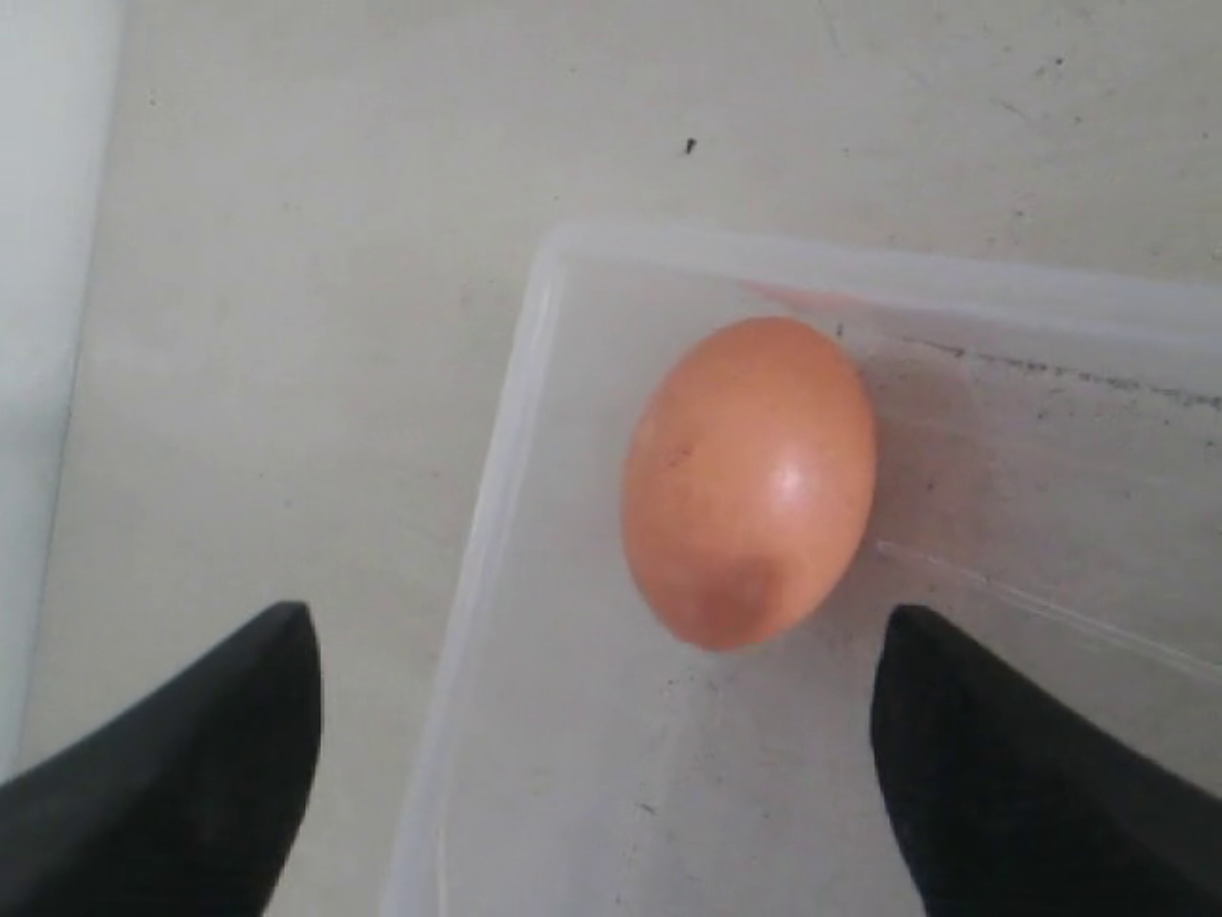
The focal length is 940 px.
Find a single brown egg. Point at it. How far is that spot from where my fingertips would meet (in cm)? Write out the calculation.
Where the fingertips would meet: at (603, 671), depth ≈ 12.0 cm
Single brown egg: at (749, 480), depth ≈ 14.0 cm
Forward = object depth - fingertip depth = 14.0 - 12.0 = 2.0 cm
Right of the fingertips ≈ 2.2 cm
Down from the fingertips ≈ -2.3 cm
Total distance = √(forward² + right² + down²) = √(2.0² + 2.2² + (-2.3)²) = 3.8 cm
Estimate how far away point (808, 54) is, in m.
0.200
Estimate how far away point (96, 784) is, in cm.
7.6
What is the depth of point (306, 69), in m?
0.379
